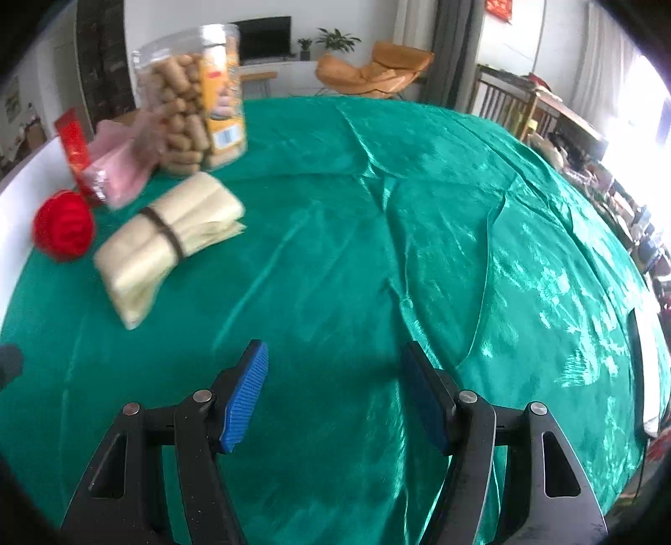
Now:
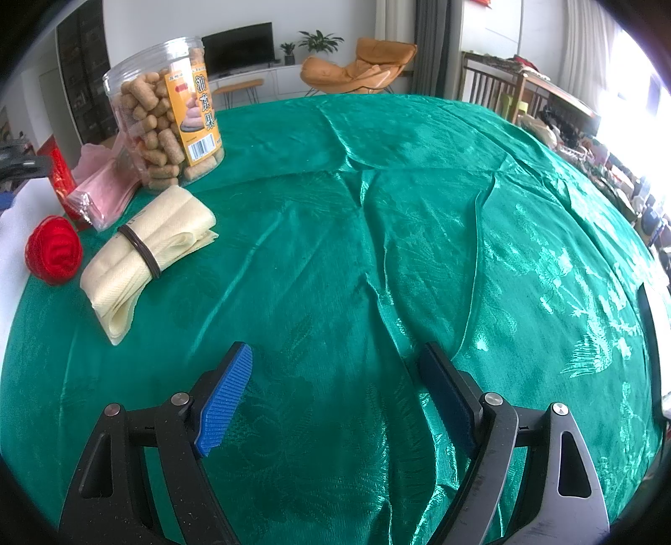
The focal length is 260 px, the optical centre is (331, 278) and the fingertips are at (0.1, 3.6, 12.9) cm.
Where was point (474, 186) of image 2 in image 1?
[486, 203]
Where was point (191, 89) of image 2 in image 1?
[224, 77]
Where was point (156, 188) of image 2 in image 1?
[176, 173]
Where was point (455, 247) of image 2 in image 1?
[468, 259]
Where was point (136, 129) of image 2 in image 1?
[163, 111]
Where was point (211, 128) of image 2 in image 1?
[238, 119]
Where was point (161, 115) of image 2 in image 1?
[190, 99]
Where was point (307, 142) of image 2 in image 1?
[330, 143]
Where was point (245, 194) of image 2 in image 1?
[271, 189]
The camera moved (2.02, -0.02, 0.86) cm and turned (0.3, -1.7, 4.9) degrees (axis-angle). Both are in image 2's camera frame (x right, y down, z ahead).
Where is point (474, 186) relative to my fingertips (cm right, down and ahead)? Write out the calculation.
Match in image 1: (486, 203)
Lens distortion: too large to triangulate
Estimated depth: about 20.8 cm
Right of the camera: about 13.5 cm
Down from the camera: about -8.7 cm
Offset = (right, down, depth) - fingertips = (13.5, -8.7, 20.8) - (0.1, 3.6, 12.9) = (13.4, -12.3, 7.9) cm
Between the fingers? no
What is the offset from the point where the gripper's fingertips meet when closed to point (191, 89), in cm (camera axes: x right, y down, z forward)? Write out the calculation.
Match in image 1: (224, 77)
Lens distortion: too large to triangulate
Estimated depth: about 16.4 cm
Right of the camera: about -12.8 cm
Down from the camera: about -17.3 cm
Offset = (right, down, depth) - fingertips = (-12.8, -17.3, 16.4) - (0.1, 3.6, 12.9) = (-12.9, -20.9, 3.5) cm
Between the fingers? no
